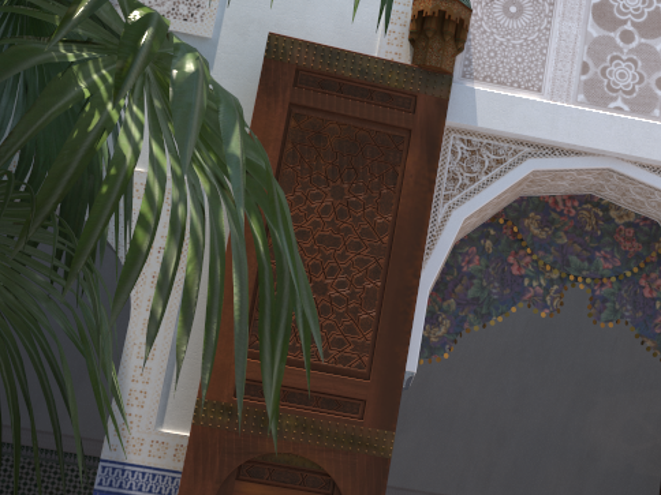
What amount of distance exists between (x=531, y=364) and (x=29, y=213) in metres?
3.88

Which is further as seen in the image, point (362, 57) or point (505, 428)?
point (505, 428)

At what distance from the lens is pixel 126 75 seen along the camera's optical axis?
6.90 ft

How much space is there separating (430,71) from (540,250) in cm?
70

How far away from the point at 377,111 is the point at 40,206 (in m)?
1.12

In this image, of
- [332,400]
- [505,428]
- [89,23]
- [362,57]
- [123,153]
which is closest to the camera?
[89,23]

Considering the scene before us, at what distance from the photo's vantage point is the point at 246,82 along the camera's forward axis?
3820mm

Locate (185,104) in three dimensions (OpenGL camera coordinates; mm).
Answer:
(-245, 242, -2130)

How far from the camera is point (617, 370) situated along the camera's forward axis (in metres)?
6.38

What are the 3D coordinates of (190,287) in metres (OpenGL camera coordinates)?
(-0.33, -0.10, -2.87)

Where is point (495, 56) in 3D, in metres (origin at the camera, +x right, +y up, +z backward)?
(0.53, 0.61, -3.85)

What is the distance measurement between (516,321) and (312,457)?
323 cm

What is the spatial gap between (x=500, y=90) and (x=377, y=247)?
68 cm

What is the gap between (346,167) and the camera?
3644 mm

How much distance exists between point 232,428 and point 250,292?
40cm

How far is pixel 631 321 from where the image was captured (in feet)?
12.8

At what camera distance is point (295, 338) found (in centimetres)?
349

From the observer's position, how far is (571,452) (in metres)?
6.25

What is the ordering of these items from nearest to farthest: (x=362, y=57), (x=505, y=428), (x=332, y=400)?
(x=332, y=400), (x=362, y=57), (x=505, y=428)

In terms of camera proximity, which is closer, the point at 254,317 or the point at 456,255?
the point at 254,317

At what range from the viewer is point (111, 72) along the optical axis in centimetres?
273

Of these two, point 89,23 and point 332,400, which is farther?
point 332,400

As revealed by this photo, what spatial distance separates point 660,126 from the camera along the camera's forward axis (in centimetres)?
378
